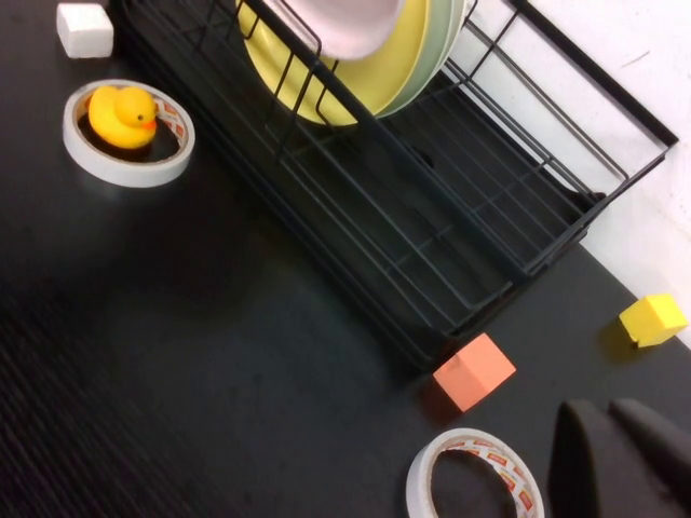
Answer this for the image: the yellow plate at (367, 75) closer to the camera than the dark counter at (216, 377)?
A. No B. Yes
A
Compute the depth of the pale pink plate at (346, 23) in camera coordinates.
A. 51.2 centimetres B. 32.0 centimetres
A
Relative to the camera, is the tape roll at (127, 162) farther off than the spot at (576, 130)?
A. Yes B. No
B
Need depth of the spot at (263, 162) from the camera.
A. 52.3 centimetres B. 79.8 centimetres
A
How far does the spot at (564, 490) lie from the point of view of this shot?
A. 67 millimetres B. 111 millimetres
B
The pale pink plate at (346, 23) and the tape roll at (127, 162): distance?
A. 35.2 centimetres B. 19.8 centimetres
B
